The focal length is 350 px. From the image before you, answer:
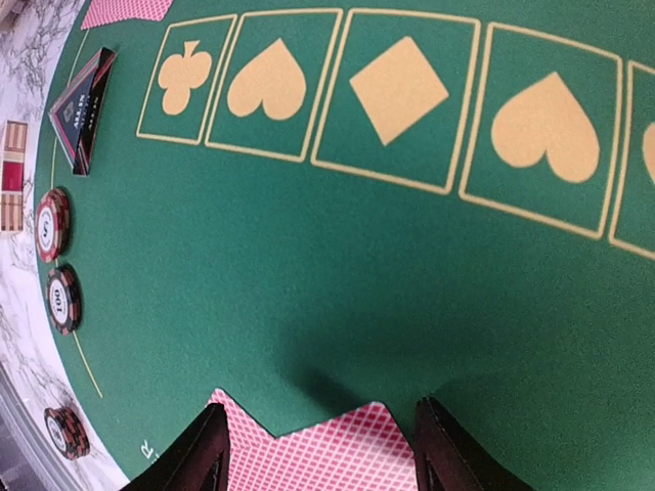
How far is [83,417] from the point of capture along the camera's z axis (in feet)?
0.598

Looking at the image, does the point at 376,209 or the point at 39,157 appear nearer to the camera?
the point at 376,209

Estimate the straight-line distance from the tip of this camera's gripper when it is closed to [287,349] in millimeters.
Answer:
28

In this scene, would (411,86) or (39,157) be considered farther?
(39,157)

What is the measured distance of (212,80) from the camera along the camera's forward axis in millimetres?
123

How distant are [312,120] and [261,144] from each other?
0.020 metres

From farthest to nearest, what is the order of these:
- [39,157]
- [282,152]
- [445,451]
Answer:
1. [39,157]
2. [282,152]
3. [445,451]

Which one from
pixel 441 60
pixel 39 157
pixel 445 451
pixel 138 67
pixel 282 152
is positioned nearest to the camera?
pixel 445 451

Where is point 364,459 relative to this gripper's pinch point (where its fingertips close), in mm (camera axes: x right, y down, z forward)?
(14, 21, 9)

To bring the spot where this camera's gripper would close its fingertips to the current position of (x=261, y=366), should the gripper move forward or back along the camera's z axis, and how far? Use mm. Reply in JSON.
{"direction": "forward", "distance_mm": 23}

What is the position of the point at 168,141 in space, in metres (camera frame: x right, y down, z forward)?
(-0.062, -0.042, 0.132)

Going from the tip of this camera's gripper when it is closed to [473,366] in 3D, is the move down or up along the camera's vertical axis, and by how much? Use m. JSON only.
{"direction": "up", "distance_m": 0.017}

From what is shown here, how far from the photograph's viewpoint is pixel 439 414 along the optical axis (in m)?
0.081

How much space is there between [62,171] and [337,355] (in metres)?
0.192

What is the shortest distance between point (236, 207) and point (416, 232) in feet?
0.199

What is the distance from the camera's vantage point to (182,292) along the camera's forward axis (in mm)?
131

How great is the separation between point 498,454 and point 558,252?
6.3cm

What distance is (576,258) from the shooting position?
0.253ft

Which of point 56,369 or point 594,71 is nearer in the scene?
point 594,71

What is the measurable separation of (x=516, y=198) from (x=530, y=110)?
0.083 feet

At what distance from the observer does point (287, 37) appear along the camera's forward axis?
10.9 centimetres

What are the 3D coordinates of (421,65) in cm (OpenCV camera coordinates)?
(3.0, -5.2, 9.2)

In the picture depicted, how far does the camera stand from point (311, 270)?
0.354 ft

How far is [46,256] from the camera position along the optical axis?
0.545 ft

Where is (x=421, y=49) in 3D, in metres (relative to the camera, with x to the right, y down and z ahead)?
(0.031, -0.058, 0.092)

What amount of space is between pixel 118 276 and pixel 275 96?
0.361 ft

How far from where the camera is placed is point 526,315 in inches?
3.27
